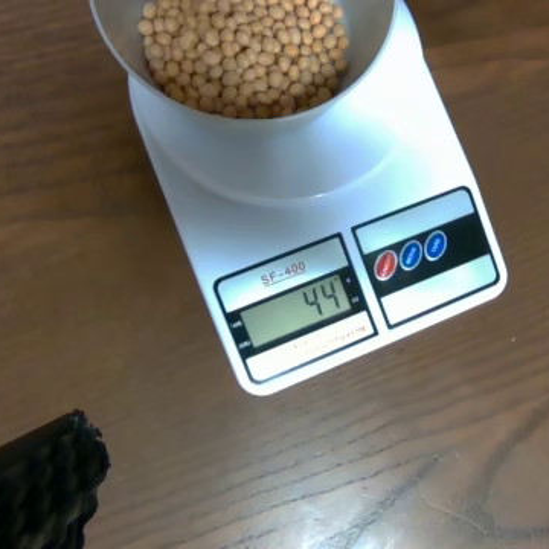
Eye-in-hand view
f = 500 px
How much distance separates the camera from the white scale at 328,211? 24.8 centimeters
Give the horizontal offset in the image from the fingertips to the white scale at 328,211. 0.5 centimeters to the left
